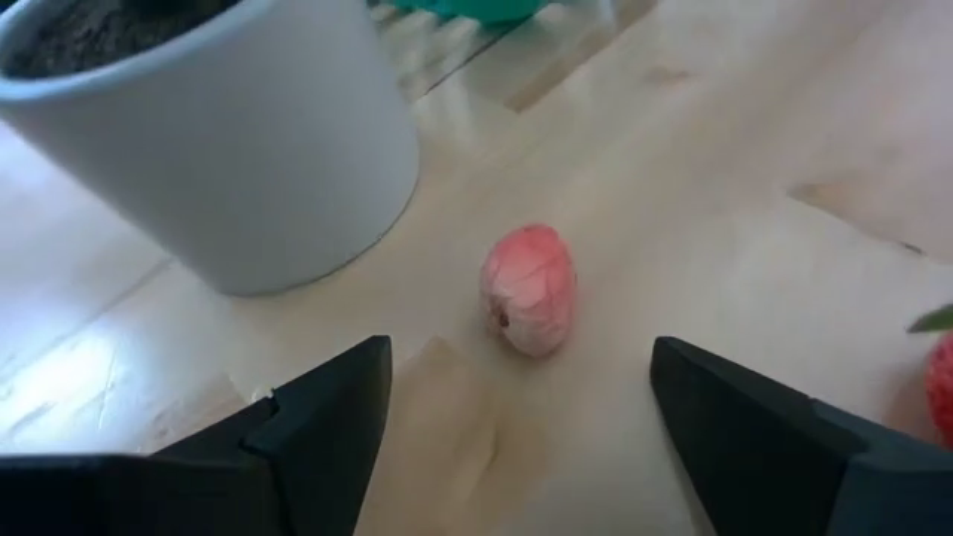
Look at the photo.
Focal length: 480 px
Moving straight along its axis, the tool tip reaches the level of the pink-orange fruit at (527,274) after 9 millimeters.
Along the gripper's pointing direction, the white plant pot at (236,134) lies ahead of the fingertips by 18 millimeters.
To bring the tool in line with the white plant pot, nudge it left.
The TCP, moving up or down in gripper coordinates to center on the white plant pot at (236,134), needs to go 48 millimeters up.
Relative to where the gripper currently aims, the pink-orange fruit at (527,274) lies 1 millimeter right and 17 millimeters up.
